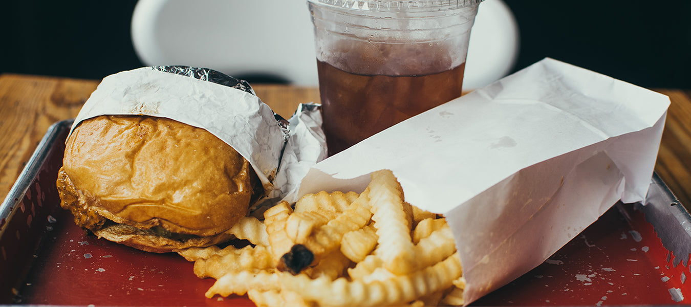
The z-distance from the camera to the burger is 38.7 cm.
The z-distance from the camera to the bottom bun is 40.2 cm.
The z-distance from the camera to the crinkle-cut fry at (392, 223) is 36.1 cm.
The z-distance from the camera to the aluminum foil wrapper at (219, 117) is 41.9 cm.
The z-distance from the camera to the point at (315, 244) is 35.7 cm.
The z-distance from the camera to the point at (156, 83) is 43.0 cm.
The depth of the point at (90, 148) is 40.1 cm.
